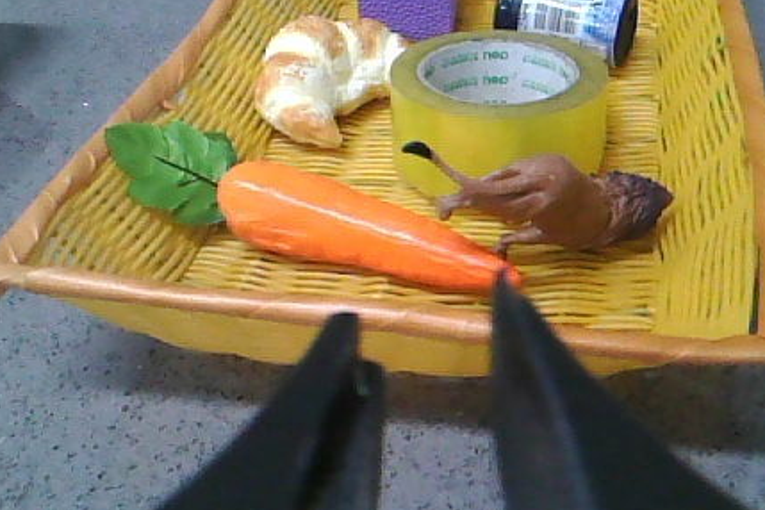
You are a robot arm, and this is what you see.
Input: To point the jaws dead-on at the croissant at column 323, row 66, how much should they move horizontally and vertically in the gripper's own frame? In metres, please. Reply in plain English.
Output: Aligning the claw with the croissant at column 323, row 66 in the gripper's own frame takes 0.056 metres left and 0.066 metres down.
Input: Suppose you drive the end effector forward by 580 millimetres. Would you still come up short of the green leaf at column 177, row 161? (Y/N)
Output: N
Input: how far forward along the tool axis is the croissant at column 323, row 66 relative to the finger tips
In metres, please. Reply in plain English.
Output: The along-axis distance from the fingertips to the croissant at column 323, row 66 works out to 0.369 metres.
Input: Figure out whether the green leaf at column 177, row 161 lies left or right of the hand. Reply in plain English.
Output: The green leaf at column 177, row 161 lies to the gripper's left.
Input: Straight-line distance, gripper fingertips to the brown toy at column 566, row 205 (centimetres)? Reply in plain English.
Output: The Euclidean distance from the gripper fingertips to the brown toy at column 566, row 205 is 24.3 centimetres.
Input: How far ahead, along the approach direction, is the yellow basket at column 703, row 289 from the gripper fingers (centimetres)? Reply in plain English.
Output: Measured along the approach axis, the fingertips are short of the yellow basket at column 703, row 289 by 19.7 centimetres.
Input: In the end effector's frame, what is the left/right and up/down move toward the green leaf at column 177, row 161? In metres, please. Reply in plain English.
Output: The in-plane displacement from the gripper axis to the green leaf at column 177, row 161 amounts to 0.116 metres left and 0.087 metres down.
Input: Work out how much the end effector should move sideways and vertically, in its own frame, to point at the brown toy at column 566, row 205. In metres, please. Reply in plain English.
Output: To line the gripper up with the brown toy at column 566, row 205 in its own frame, it should move 0.056 metres right and 0.081 metres down.
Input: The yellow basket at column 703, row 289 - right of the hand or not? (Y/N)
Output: Y
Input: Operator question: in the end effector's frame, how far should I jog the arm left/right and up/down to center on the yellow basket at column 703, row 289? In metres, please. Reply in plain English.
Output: To center the yellow basket at column 703, row 289 on the tool axis, the gripper moves 0.106 metres right and 0.104 metres down.
